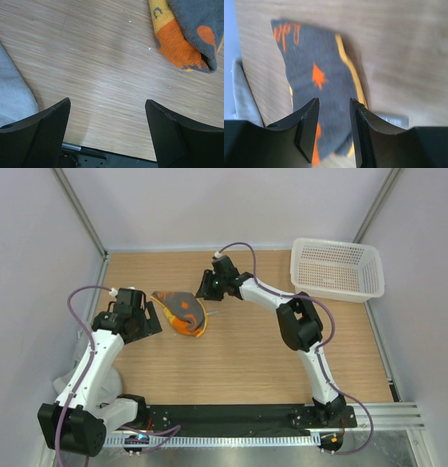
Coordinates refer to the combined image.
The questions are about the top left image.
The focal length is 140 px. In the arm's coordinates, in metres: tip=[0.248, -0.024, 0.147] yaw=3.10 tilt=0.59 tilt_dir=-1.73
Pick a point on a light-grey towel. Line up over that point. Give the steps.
Light-grey towel: at (14, 95)
Going straight down, the gripper lands at: (104, 74)
Error right in the picture ≈ -0.168 m
Error up in the picture ≈ -0.031 m
Picture right, in the arm's axes = (cos(yaw), sin(yaw)) = (cos(3.10), sin(3.10)) = (-0.999, 0.042)
Picture up, in the arm's axes = (-sin(yaw), cos(yaw)) = (-0.042, -0.999)
Move = error right × picture right + error up × picture up = -0.168 × (-0.999, 0.042) + (-0.031) × (-0.042, -0.999) = (0.169, 0.024) m
New position = tip + move = (0.248, -0.024) + (0.169, 0.024) = (0.417, 0.000) m
Length of the move = √(0.169² + 0.024²) = 0.171 m
Lined up before the move (within 0.02 m)? 0.171 ≥ 0.02, so no
